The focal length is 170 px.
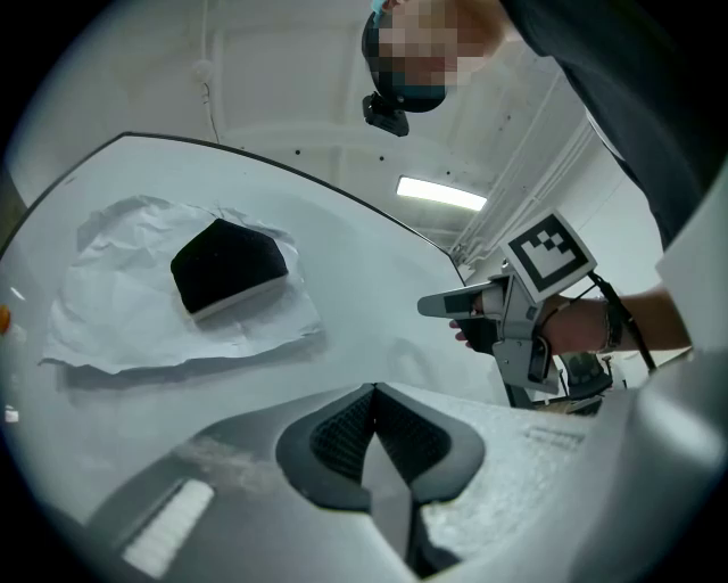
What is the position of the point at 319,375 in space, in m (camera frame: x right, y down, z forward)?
(-0.054, 0.086, 0.172)

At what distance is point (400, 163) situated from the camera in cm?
203.5

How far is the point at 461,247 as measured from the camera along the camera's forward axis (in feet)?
9.61

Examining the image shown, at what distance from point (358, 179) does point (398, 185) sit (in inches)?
38.09

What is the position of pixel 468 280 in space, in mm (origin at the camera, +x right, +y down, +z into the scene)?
(2286, -346, 3632)

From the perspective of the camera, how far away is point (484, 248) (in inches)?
106.37

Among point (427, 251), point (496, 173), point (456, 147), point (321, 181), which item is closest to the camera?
point (321, 181)

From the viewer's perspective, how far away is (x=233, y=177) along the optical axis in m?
0.23

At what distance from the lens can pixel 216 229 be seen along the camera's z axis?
12.8 cm

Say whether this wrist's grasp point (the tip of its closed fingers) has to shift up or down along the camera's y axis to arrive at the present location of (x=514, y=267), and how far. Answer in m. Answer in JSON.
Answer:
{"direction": "up", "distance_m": 0.078}

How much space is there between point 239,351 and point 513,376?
0.857 feet

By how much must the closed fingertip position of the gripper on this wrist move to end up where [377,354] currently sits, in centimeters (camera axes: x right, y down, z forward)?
(0.3, 2.9, 12.2)

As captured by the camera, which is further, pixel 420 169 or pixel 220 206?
pixel 420 169

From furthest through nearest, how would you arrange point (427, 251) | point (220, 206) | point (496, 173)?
point (496, 173)
point (427, 251)
point (220, 206)

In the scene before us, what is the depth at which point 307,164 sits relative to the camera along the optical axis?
1.86m

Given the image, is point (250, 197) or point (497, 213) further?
point (497, 213)

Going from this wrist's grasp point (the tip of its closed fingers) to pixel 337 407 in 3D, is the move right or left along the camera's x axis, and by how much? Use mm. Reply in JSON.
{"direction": "left", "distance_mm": 23}

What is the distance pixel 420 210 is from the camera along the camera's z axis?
268.0cm

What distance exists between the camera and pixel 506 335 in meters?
0.13

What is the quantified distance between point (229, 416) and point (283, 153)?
2.61 metres

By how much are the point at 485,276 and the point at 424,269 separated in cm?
353.9

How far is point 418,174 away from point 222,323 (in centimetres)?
290.3

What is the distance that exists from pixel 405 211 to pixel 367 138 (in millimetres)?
1291

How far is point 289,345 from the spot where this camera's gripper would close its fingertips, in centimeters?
10.9

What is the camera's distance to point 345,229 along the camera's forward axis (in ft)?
1.13

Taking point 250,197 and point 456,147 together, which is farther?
point 456,147

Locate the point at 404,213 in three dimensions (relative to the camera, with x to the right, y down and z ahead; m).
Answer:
(0.604, -1.401, 2.728)
